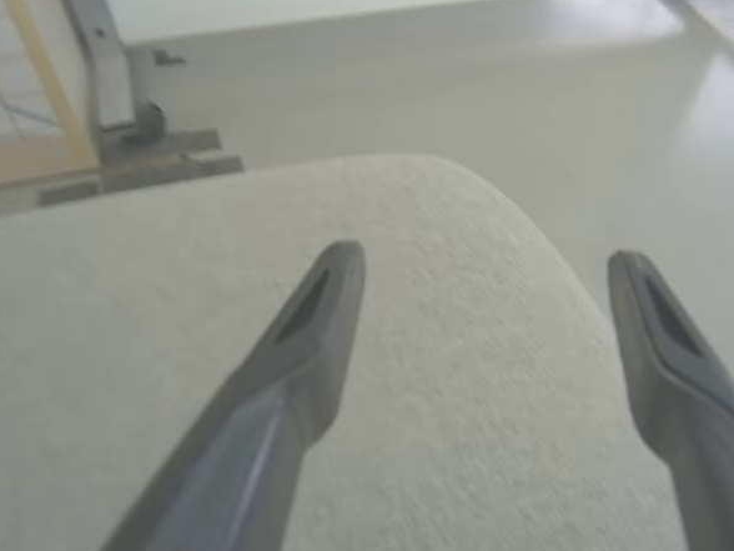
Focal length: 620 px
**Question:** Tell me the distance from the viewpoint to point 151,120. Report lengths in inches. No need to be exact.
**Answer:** Depth: 34 in.

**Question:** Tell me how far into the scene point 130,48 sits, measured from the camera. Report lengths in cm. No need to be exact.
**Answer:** Point 130,48 sits about 94 cm away.

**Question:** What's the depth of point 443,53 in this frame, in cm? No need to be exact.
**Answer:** It's 107 cm away.

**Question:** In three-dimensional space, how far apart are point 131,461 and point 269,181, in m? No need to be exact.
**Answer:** approx 0.17 m

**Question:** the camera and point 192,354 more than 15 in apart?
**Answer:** No.

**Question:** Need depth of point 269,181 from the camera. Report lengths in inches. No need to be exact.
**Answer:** It's 14 in away.

